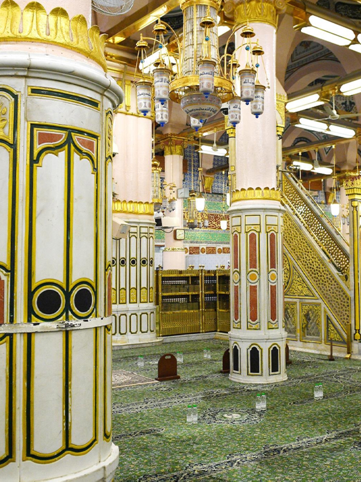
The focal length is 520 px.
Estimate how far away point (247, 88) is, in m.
5.102
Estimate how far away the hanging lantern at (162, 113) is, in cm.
545.3
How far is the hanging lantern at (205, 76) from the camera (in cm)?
483.6
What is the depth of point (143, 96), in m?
5.453
